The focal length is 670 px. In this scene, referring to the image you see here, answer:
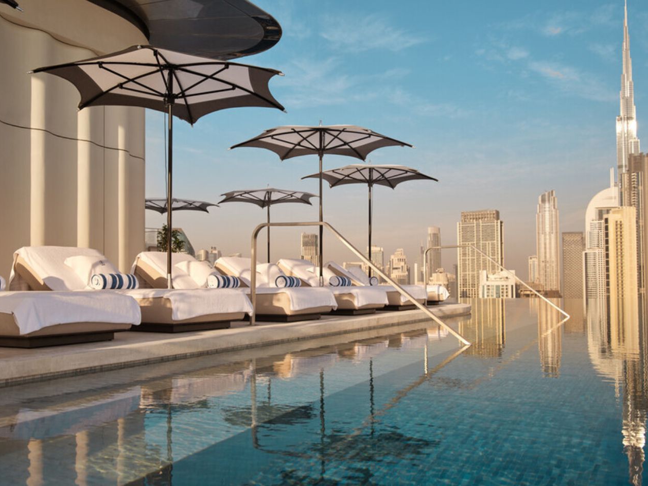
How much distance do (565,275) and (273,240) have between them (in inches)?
1455

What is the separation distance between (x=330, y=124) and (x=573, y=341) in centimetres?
543

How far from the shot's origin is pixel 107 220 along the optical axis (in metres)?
12.6

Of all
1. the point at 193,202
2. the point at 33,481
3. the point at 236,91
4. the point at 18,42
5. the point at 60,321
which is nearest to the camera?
the point at 33,481

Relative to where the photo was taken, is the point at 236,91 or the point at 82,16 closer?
the point at 236,91

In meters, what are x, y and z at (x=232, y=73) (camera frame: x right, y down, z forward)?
(-1.00, -1.85, 7.33)

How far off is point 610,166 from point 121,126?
871 inches

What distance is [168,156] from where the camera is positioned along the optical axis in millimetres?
7784

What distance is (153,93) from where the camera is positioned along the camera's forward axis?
784 centimetres

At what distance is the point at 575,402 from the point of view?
11.3 ft

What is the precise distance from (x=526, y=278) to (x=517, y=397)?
9078 mm

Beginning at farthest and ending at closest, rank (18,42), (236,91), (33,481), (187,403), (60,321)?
(18,42) > (236,91) > (60,321) > (187,403) > (33,481)

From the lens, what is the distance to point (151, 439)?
103 inches

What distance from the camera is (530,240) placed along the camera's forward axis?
985 inches

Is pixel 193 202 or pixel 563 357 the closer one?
pixel 563 357

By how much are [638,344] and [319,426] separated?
479 cm

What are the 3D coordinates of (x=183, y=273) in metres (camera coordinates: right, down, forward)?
(-1.91, 0.41, 9.11)

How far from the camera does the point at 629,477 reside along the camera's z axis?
2.15 metres

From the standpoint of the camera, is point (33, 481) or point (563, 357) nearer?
point (33, 481)

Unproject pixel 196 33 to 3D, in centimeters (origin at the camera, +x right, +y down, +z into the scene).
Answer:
(-262, -431, 1380)

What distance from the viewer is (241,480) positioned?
6.88 feet

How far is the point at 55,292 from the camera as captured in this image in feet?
16.6

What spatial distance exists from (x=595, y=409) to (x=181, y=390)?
2.20 meters
